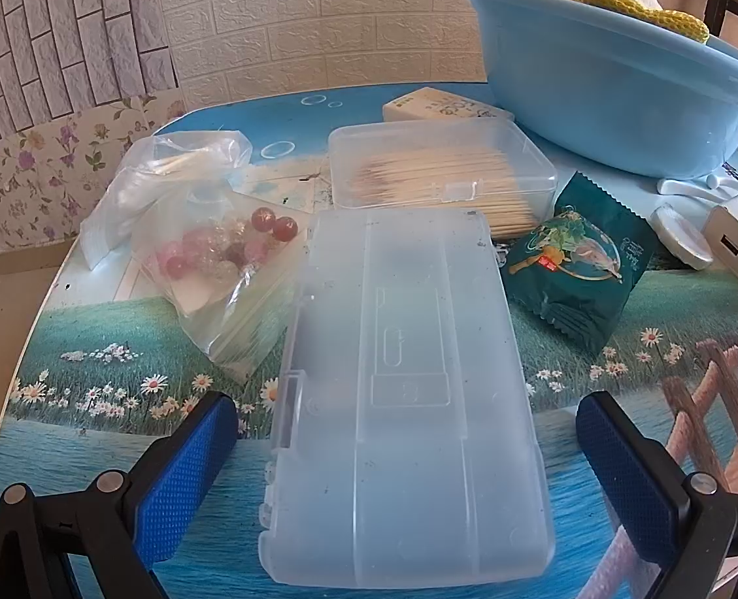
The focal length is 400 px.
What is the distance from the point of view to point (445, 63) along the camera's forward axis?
646 mm

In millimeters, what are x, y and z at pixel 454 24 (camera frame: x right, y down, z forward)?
(143, -492, 585)

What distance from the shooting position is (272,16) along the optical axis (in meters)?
0.565

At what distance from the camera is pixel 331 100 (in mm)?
274

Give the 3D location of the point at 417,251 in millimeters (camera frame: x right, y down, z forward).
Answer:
(14, -14, 115)

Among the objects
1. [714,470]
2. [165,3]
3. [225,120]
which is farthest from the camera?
[165,3]

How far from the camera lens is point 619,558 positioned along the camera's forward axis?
0.077m

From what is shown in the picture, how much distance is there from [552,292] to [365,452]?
0.090m

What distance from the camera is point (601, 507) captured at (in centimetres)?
8.9

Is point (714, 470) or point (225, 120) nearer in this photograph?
point (714, 470)

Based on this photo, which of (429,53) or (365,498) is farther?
(429,53)

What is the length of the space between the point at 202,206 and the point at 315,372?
0.104 m

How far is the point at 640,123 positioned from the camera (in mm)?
155

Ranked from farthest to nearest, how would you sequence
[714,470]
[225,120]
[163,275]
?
[225,120] > [163,275] > [714,470]

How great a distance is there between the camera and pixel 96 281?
16.5 cm

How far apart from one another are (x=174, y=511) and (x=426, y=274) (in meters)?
0.089

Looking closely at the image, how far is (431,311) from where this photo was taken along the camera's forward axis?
10.2 centimetres

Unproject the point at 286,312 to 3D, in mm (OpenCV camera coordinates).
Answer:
(-30, 5, 144)

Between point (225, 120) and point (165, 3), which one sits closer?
point (225, 120)

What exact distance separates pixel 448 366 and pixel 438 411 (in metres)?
0.012

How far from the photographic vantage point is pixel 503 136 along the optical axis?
165mm

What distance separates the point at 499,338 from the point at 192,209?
133 mm
